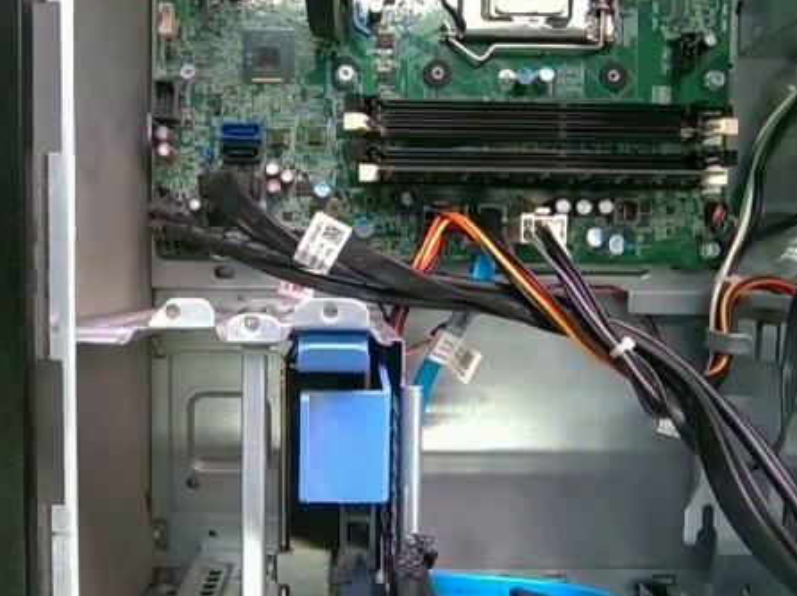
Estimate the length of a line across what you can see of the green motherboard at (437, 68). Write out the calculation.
Physical size ≈ 24.4 cm
Endpoints: (154, 68), (726, 68)
Size in the image = 726 − 154 = 572 px
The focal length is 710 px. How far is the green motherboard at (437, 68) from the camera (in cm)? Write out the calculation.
Distance = focal length × physical size / size in the image = 710 × 24.4 / 572 = 30.3 cm
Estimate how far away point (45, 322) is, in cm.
15.2
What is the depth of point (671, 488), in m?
0.326
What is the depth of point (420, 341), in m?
0.273
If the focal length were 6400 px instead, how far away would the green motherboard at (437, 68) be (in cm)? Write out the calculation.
Distance = focal length × physical size / size in the image = 6400 × 24.4 / 572 = 273.0 cm
